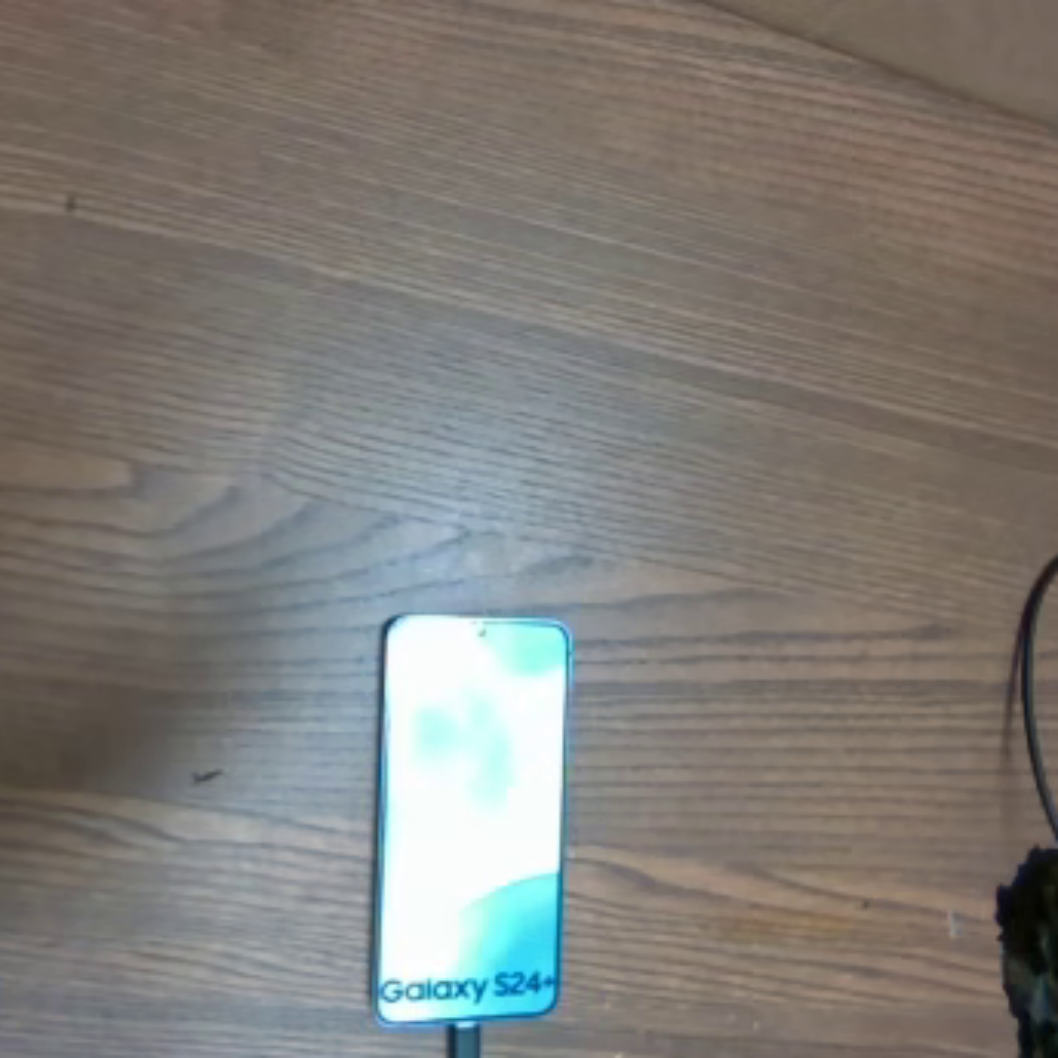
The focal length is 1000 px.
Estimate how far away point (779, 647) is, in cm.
43.9
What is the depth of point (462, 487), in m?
0.404
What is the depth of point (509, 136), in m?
0.416
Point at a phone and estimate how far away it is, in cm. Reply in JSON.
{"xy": [484, 961], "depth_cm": 38.9}
